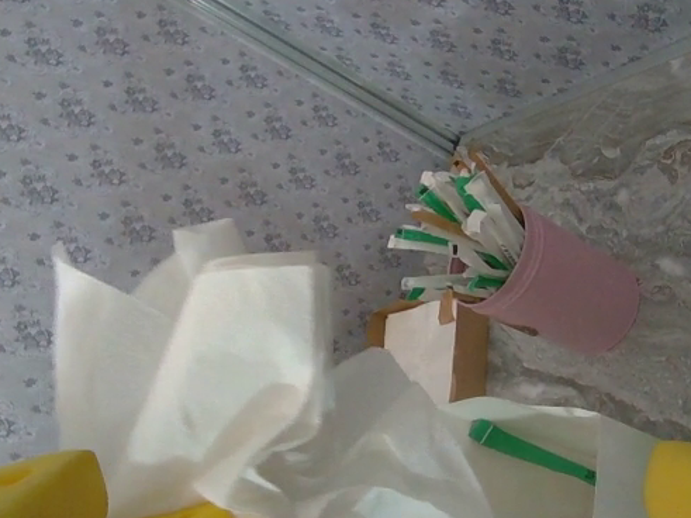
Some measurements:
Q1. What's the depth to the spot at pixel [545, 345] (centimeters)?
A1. 60.5 centimeters

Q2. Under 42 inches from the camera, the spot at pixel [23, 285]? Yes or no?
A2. yes

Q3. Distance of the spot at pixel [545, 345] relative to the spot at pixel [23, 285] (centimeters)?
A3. 64.6 centimeters

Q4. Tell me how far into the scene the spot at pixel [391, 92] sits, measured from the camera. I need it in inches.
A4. 36.7 inches

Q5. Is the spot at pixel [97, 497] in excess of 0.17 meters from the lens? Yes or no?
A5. no

